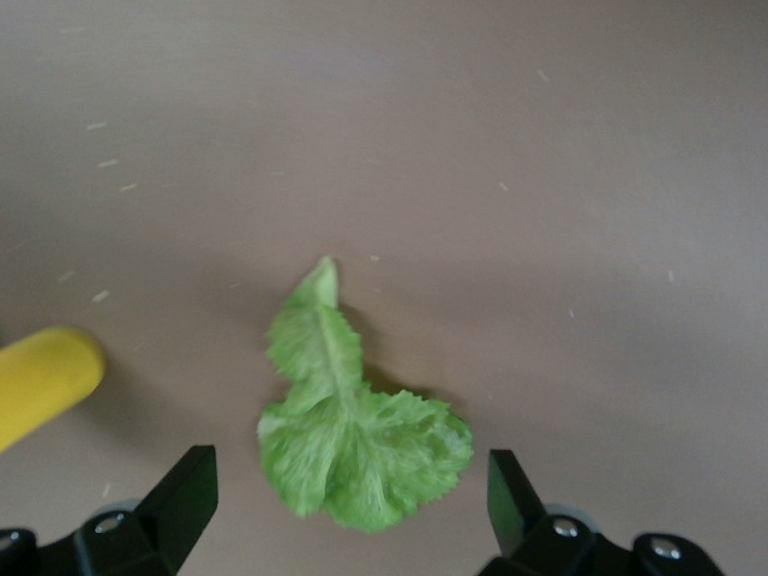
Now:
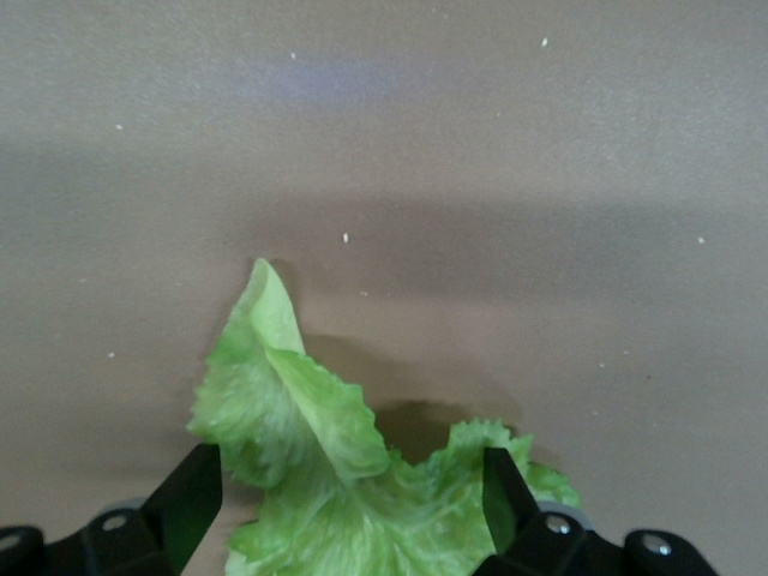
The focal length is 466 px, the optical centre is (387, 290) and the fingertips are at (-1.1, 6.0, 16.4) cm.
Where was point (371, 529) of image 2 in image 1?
[346, 420]
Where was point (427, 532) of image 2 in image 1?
[379, 433]
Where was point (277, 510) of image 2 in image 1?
[298, 394]
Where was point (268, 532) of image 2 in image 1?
[289, 406]
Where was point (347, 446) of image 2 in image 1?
[344, 366]
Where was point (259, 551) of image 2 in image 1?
[282, 415]
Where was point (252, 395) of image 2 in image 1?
[302, 326]
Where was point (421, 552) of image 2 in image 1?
[372, 442]
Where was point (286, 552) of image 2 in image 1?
[295, 422]
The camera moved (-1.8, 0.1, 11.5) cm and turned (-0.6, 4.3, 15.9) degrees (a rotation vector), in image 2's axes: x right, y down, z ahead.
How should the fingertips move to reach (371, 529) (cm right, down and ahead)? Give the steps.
Same point in image 1: (346, 420)
Lens distortion: small
With the camera's turn undone = (346, 420) rotated by (0.6, -4.3, -15.9) degrees = (348, 427)
Shift in y = 427 − 529 = -102 px
Pixels from centre = 427 − 290 = 137 px
Depth = (focal length × move down − pixels from centre × move ahead) / shift = (466 × 0.1 − 137 × 11.5) / (-102) = (46.6 − 1575.5) / (-102) = -1528.9 / (-102) = 15.0 cm
Right of the camera = (x − centre x) × depth / focal length = (371 − 387) × 15.0 / 466 = -0.5 cm
Down from the camera = (y − centre y) × depth / focal length = (529 − 290) × 15.0 / 466 = 7.7 cm
Offset = (right, down, depth) − fingertips = (-0.5, 7.7, 15.0) − (-1.1, 6.0, 16.4) = (0.6, 1.7, -1.4) cm
If I closed now, would that point be between the fingertips? maybe
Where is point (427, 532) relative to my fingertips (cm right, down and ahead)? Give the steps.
Same point in image 1: (379, 433)
Lens distortion: small
With the camera's turn undone = (379, 433) rotated by (0.6, -4.3, -15.9) degrees = (383, 429)
Shift in y = 429 − 532 = -103 px
Pixels from centre = 429 − 290 = 139 px
Depth = (focal length × move down − pixels from centre × move ahead) / shift = (466 × 0.1 − 139 × 11.5) / (-103) = (46.6 − 1598.5) / (-103) = -1551.9 / (-103) = 15.1 cm
Right of the camera = (x − centre x) × depth / focal length = (427 − 387) × 15.1 / 466 = 1.3 cm
Down from the camera = (y − centre y) × depth / focal length = (532 − 290) × 15.1 / 466 = 7.8 cm
Offset = (right, down, depth) − fingertips = (1.3, 7.8, 15.1) − (-1.1, 6.0, 16.4) = (2.4, 1.8, -1.3) cm
If I closed now, would that point be between the fingertips? maybe
